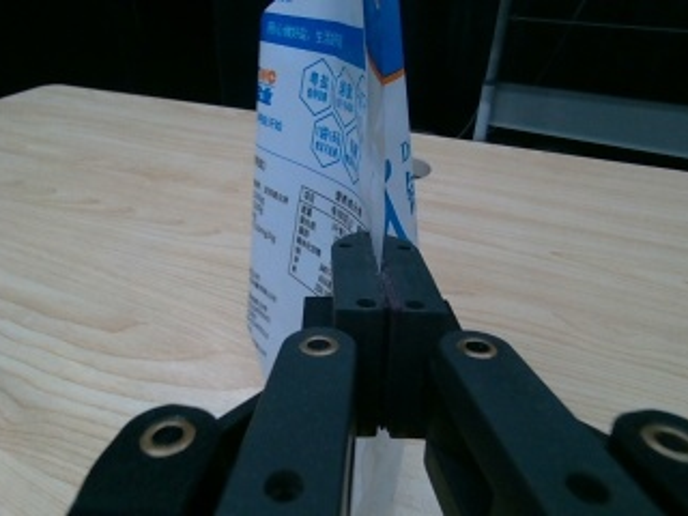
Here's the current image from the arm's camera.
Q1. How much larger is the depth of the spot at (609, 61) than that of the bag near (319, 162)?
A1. 1.238 metres

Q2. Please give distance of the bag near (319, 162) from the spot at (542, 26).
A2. 1.552 metres

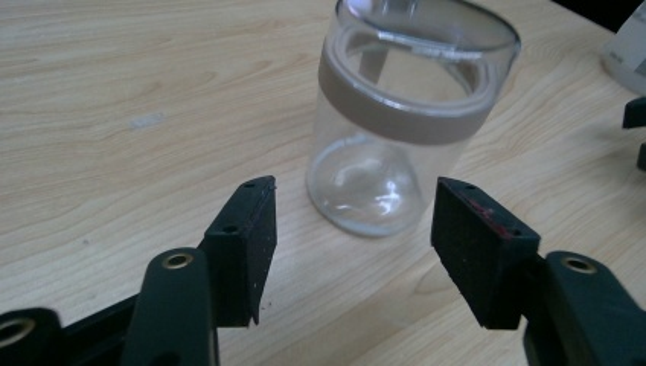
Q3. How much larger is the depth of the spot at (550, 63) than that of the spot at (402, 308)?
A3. 0.190 metres

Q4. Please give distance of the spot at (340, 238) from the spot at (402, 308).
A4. 0.050 metres

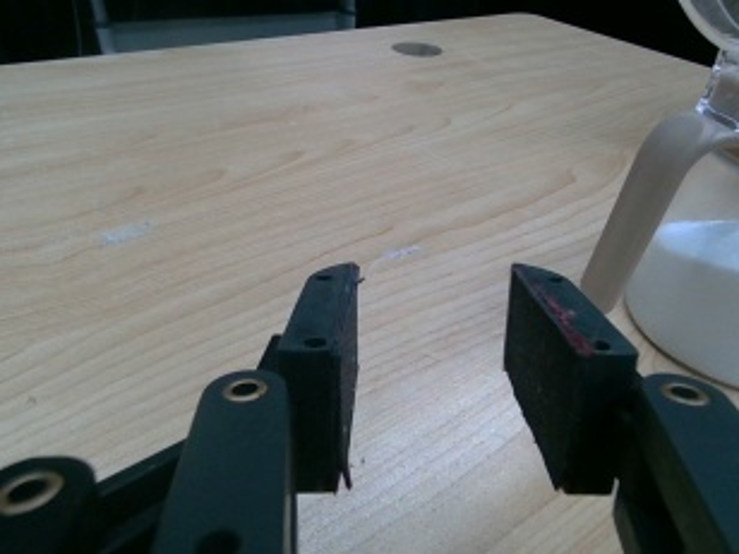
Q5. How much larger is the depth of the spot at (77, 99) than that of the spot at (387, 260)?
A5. 0.125 metres

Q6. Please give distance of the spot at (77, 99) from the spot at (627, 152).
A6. 0.373 metres

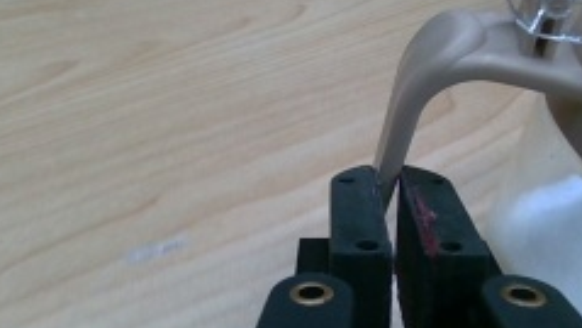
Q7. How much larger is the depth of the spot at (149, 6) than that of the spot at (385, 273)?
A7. 0.199 metres

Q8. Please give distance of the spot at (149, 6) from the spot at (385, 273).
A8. 0.237 metres

